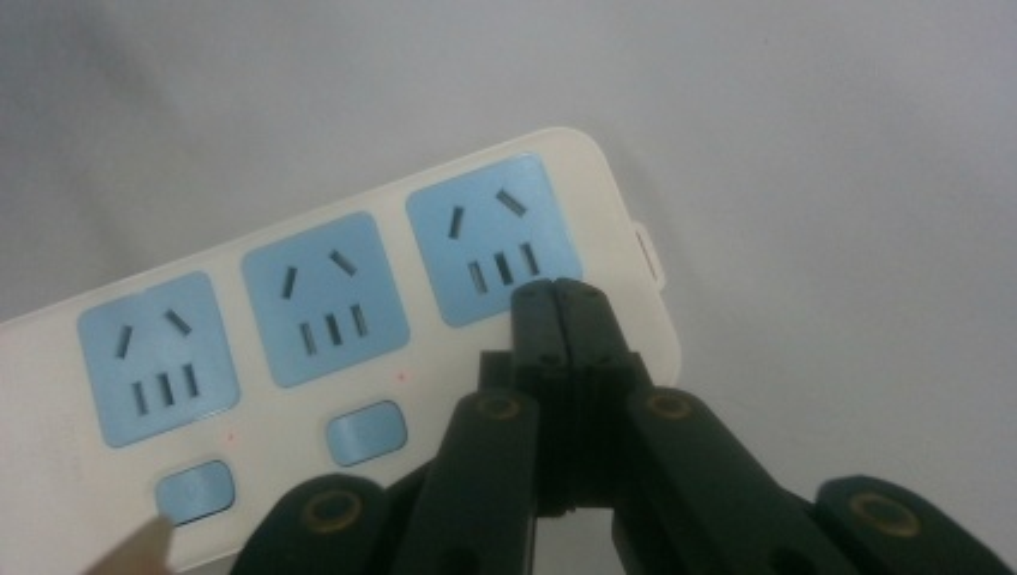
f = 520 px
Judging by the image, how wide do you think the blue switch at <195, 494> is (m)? 0.011 m
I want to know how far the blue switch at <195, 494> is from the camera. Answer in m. 0.118 m
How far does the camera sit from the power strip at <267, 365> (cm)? 12.0 cm
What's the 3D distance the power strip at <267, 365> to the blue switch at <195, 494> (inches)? 1.3 in
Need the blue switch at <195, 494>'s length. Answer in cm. 1.8 cm
